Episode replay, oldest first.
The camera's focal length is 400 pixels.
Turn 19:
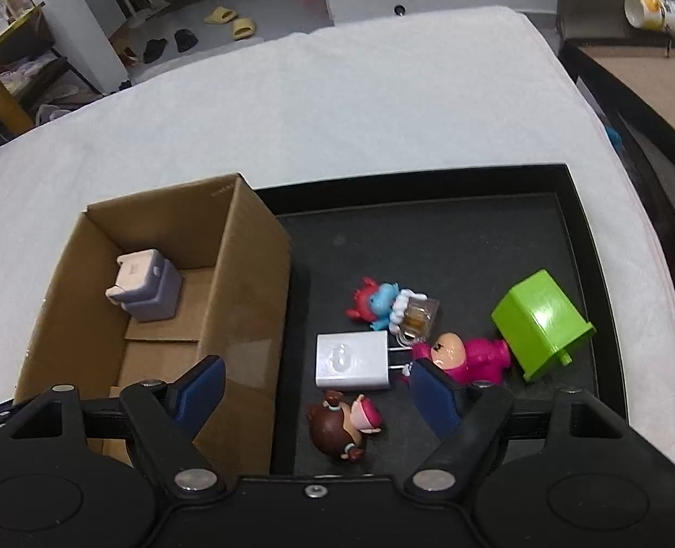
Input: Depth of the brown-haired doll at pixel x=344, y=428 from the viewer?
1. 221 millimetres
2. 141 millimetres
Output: 1
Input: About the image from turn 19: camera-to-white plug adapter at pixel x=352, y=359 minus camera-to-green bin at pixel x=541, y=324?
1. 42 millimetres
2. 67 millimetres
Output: 1
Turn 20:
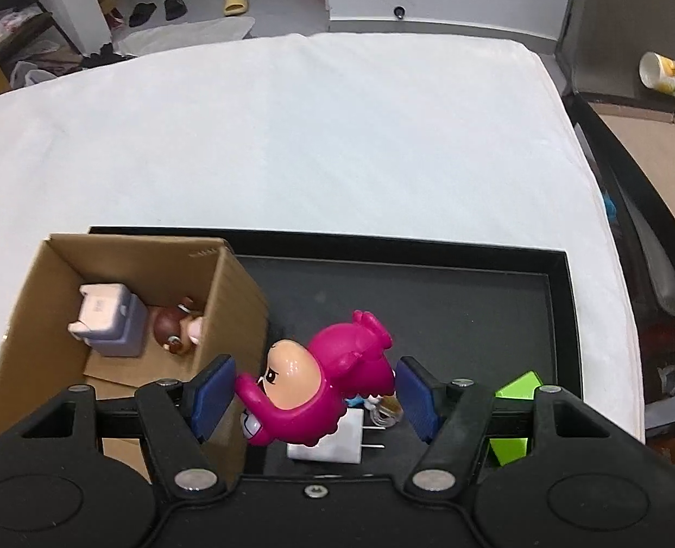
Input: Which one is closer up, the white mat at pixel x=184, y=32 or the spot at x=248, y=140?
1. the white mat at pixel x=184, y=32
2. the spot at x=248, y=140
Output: 2
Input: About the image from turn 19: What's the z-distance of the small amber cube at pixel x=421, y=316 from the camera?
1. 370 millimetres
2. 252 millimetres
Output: 2
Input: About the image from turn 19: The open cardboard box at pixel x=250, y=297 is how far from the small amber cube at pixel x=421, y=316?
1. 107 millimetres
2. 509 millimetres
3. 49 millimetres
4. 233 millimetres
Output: 1
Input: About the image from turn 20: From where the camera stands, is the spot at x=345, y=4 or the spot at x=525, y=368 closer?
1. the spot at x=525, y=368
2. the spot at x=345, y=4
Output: 1
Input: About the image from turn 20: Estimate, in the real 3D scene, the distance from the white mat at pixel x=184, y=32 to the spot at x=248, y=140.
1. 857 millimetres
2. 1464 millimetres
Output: 2
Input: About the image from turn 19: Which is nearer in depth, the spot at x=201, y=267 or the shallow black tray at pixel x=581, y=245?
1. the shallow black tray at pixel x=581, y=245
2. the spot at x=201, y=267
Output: 1
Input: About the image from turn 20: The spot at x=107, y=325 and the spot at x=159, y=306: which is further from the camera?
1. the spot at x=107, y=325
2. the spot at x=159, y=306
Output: 2
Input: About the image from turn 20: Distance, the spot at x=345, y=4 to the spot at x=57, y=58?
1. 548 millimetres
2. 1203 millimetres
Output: 2
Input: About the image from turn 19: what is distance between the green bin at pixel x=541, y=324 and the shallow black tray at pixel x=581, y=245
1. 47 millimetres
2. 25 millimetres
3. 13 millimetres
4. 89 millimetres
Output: 4
